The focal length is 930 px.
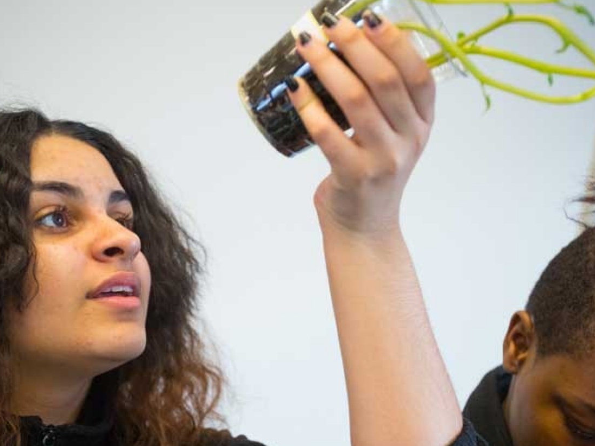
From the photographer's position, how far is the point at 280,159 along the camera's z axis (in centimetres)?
178

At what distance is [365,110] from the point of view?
57 centimetres

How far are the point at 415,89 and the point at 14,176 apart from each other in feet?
1.89

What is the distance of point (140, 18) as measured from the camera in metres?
1.65

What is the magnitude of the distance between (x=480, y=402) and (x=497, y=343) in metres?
0.94

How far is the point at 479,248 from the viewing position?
2.01 meters

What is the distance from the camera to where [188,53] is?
1.68 m

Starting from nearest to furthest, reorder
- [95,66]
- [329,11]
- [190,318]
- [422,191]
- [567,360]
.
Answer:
1. [329,11]
2. [567,360]
3. [190,318]
4. [95,66]
5. [422,191]

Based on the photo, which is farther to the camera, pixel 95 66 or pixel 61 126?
pixel 95 66

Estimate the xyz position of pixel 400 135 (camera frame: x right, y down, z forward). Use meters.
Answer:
(0.07, -0.06, 0.60)

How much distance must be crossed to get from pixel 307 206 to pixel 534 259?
58 centimetres

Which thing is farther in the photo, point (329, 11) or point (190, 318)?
point (190, 318)

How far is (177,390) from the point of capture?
121cm

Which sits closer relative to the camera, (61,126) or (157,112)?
(61,126)

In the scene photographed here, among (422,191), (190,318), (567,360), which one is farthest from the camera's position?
(422,191)

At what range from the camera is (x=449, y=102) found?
76.4 inches

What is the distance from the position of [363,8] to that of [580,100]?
16 cm

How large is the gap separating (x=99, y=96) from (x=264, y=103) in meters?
1.07

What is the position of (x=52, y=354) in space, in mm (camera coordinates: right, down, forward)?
(-252, 136, 951)

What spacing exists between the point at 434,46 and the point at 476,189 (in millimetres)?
1424

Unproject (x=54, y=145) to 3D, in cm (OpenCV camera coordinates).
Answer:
(-28, -9, 106)

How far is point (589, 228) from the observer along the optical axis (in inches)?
44.4

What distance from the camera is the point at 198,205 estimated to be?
1.70 meters
